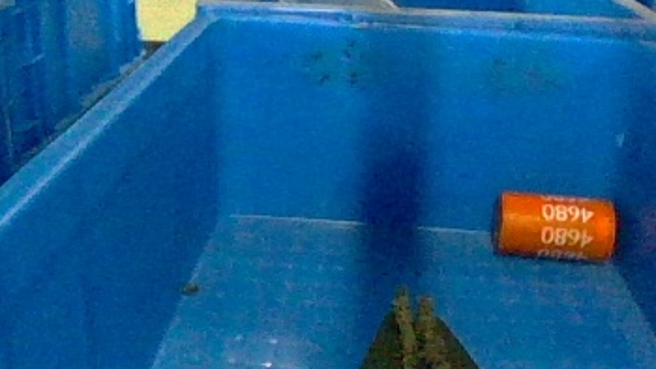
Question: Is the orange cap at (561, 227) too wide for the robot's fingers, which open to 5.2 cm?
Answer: No

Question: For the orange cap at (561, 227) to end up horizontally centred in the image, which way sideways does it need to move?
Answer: Left

